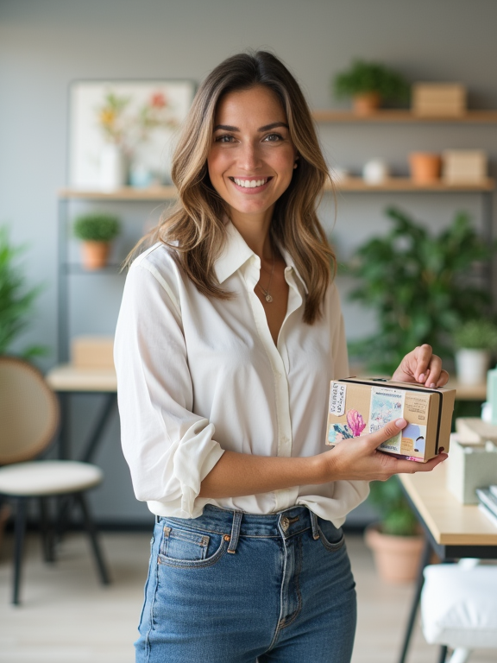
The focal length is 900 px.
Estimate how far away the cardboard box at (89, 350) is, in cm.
451.6
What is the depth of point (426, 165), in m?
4.609
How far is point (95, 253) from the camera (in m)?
4.617
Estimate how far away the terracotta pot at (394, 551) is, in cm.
409.8
